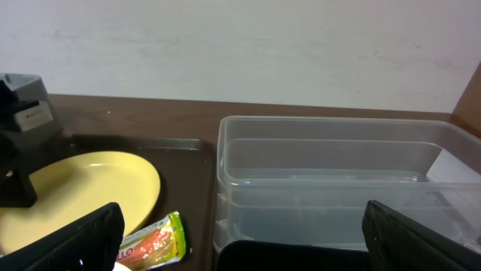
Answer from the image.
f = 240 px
Should a centred tool travel towards or away from the left side of the frame to grab the snack wrapper at (152, 248)?

towards

If the photo were rotated 180 degrees, which side would the yellow plate at (94, 179) end up on, left or right?

right

Sweeping sideways from the photo's centre, which direction gets you to the edge without ever passing the snack wrapper at (152, 248), left or right?

right

After a top-bottom mirror of this image, would the part of the yellow plate at (94, 179) sit in the right or left half?

left

